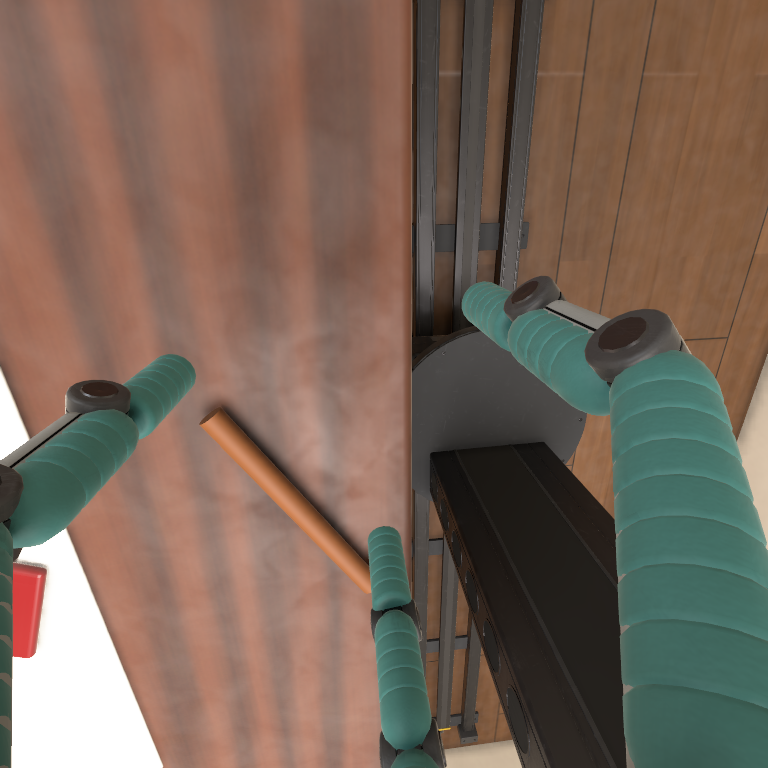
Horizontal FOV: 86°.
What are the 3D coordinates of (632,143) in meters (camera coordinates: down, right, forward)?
(-0.539, 0.557, 0.923)

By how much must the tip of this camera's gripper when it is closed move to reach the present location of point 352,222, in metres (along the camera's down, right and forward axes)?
(-0.103, -0.004, 0.061)

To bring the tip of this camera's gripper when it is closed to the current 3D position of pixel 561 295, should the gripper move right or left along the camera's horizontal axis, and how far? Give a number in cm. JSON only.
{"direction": "right", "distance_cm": 6.1}

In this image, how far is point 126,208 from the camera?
8.40 inches

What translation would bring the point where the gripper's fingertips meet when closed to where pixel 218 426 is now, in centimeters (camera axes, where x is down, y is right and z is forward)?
(1.2, -8.6, 8.3)

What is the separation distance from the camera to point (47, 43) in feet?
0.608

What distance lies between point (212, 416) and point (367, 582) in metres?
0.170

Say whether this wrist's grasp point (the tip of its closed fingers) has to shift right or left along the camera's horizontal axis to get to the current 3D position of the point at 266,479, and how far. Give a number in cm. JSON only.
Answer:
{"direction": "left", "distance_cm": 6.2}

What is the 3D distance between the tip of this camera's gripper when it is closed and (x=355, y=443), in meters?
0.118

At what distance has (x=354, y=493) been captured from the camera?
29.6cm

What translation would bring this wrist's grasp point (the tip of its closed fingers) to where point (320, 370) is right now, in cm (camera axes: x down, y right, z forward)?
(-2.2, -2.6, 9.2)

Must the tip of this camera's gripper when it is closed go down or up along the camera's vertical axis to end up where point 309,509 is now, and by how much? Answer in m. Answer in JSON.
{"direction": "down", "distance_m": 0.073}

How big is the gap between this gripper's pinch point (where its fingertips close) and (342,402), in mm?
103

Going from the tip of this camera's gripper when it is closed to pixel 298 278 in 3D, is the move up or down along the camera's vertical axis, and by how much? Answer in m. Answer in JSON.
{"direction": "up", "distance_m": 0.074}

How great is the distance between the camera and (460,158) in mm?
874

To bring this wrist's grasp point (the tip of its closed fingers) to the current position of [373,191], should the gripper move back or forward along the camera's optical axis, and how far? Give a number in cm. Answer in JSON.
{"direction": "forward", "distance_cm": 5.7}

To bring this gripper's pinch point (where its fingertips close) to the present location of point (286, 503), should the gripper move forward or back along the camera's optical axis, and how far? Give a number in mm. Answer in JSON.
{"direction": "forward", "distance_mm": 109}

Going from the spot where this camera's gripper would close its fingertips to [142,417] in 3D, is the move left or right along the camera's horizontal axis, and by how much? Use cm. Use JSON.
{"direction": "left", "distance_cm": 5.7}
